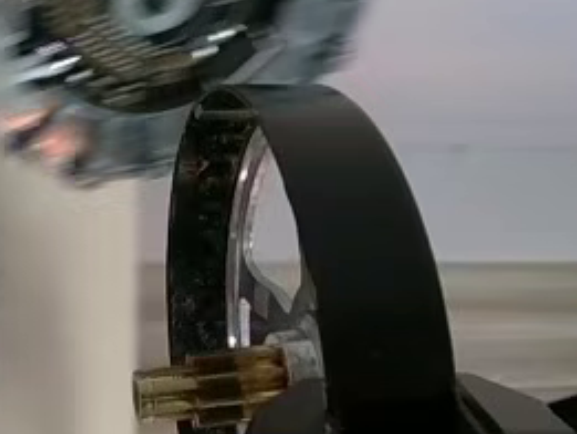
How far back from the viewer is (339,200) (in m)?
0.10

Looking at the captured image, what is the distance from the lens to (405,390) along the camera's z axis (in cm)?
8.9

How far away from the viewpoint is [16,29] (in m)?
0.17

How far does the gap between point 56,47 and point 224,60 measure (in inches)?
1.45

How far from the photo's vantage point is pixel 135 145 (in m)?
0.20

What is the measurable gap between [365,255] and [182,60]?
0.11 meters

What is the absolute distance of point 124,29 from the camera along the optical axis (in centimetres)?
17.9

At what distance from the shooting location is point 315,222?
0.320 feet

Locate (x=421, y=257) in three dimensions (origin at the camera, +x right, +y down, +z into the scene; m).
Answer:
(0.015, 0.005, 0.096)

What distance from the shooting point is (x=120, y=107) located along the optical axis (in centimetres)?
19.2

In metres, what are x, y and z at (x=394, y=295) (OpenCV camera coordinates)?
(0.011, 0.009, 0.093)

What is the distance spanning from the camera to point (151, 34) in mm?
183

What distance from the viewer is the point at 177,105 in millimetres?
196

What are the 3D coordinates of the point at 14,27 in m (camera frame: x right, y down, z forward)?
(-0.050, -0.034, 0.164)
